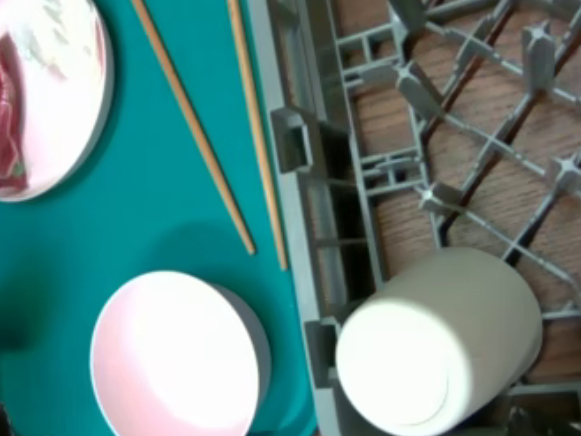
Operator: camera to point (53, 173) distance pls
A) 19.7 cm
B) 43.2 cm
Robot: B) 43.2 cm
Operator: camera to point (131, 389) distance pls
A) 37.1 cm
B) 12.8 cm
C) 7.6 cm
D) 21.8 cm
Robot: A) 37.1 cm
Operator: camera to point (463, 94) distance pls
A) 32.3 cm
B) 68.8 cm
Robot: A) 32.3 cm
